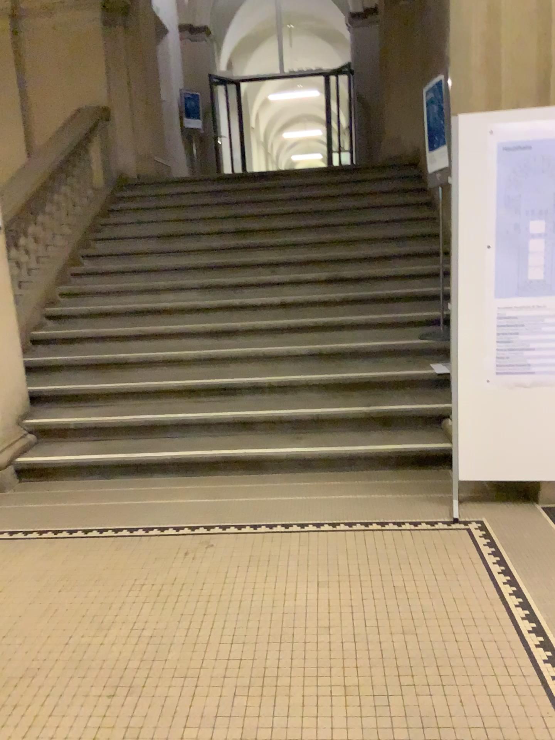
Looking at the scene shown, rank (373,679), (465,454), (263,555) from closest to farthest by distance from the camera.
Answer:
1. (373,679)
2. (263,555)
3. (465,454)

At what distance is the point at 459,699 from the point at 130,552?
5.29 feet

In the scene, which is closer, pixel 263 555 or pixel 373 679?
pixel 373 679

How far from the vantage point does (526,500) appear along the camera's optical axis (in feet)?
10.6

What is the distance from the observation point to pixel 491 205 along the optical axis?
2.93m

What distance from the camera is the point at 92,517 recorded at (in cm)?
333

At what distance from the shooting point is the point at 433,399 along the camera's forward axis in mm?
4172

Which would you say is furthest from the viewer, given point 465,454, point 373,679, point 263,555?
point 465,454

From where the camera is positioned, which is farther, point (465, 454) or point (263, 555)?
point (465, 454)

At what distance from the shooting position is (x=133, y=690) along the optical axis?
202 cm

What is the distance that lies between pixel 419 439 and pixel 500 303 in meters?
1.14

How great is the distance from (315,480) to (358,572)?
1.07 m

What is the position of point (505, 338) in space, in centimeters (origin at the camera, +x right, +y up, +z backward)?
(113, 12, -304)

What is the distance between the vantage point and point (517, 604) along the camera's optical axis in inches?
92.4

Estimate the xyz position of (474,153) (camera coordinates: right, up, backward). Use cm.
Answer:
(93, 98, -291)

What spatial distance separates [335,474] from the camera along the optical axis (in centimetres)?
376

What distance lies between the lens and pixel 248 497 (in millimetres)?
3482

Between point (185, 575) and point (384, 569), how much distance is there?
0.87 meters

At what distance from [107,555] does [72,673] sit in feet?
2.61

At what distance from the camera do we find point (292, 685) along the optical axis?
2.01 m

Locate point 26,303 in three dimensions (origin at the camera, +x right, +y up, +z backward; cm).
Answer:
(-177, 41, -437)

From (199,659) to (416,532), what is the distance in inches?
49.4
